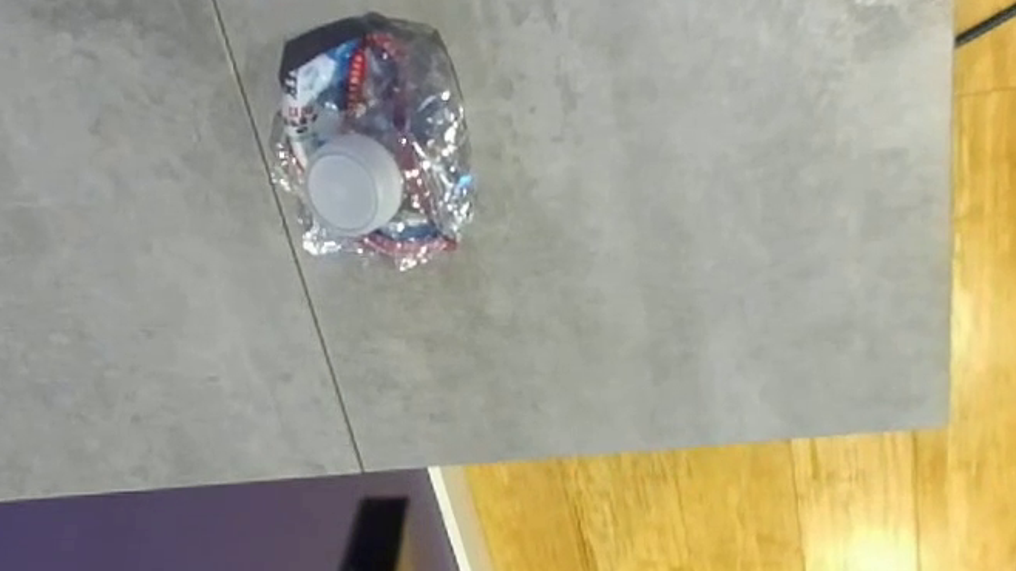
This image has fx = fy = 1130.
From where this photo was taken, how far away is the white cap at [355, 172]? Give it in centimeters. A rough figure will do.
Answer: About 33 centimeters.
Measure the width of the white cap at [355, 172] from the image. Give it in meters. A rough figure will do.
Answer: About 0.03 meters.
